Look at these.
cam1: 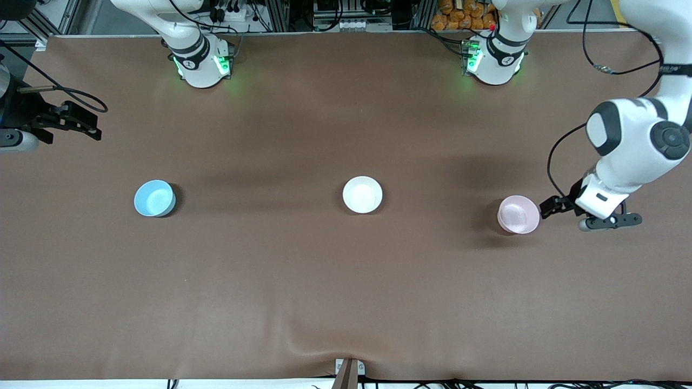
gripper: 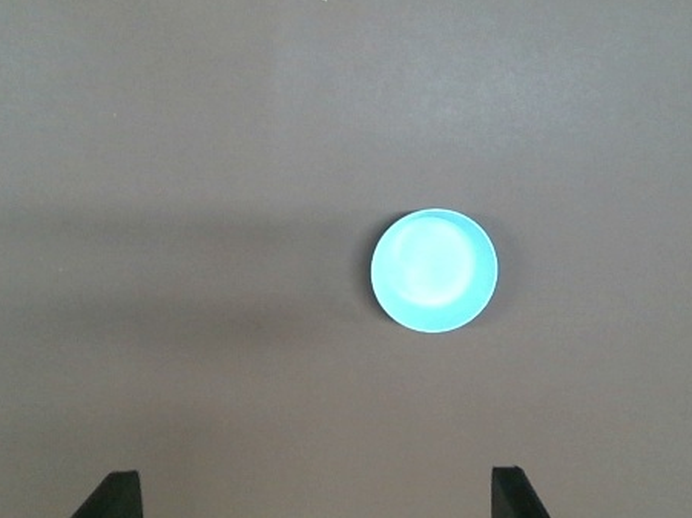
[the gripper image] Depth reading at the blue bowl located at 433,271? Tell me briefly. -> Estimated at 592 millimeters.
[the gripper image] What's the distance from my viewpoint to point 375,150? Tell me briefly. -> Somewhere near 577 millimeters.
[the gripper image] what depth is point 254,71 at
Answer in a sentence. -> I'd say 566 millimeters.
